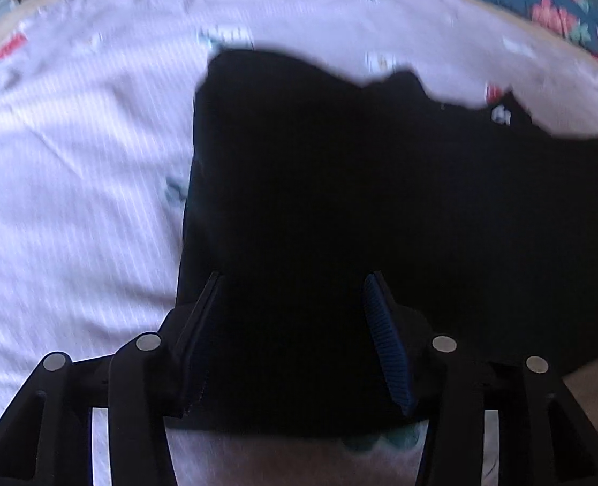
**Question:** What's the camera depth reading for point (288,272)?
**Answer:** 0.132 metres.

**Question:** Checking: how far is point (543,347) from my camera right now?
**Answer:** 0.137 metres.

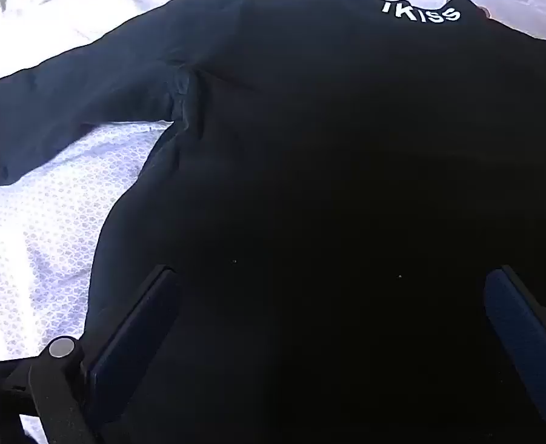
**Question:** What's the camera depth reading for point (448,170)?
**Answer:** 0.212 metres.

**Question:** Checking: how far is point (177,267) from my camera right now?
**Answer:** 0.169 metres.

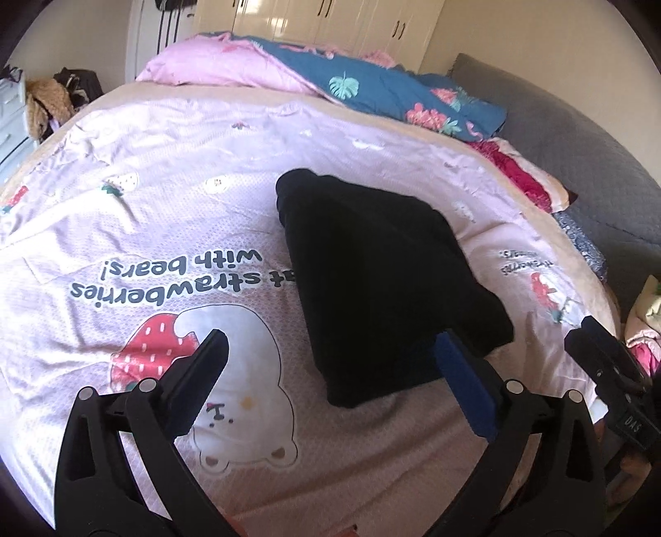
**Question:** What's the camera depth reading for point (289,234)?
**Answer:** 0.245 metres.

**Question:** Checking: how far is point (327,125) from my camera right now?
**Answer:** 0.554 metres.

